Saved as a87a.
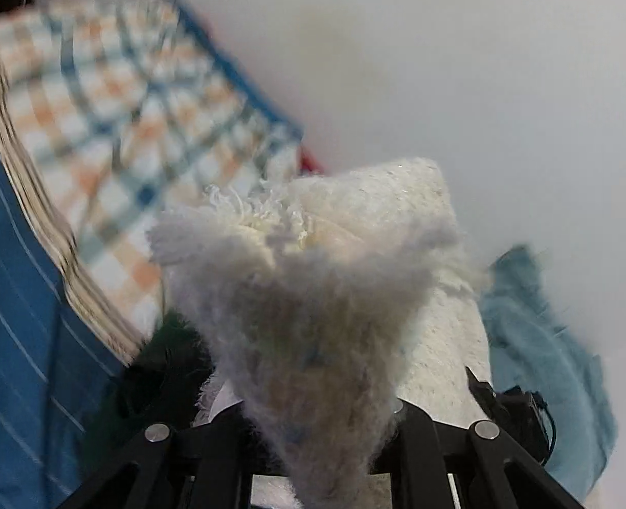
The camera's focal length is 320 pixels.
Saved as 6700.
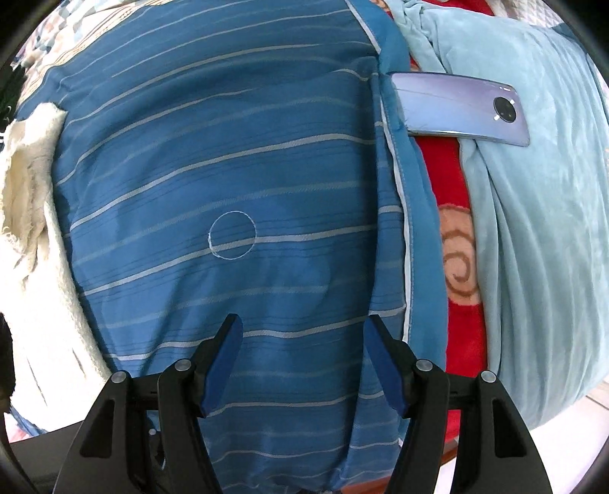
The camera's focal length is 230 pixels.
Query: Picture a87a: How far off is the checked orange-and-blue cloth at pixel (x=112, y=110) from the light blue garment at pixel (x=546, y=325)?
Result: Approx. 104.6 cm
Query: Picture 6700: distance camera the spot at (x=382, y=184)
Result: Approx. 25.2 cm
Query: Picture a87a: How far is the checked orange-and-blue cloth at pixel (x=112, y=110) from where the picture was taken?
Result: Approx. 35.1 cm
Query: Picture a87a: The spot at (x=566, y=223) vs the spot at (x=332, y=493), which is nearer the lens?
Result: The spot at (x=332, y=493)
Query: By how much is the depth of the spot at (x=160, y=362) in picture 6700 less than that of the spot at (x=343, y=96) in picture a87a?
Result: 46.3 cm
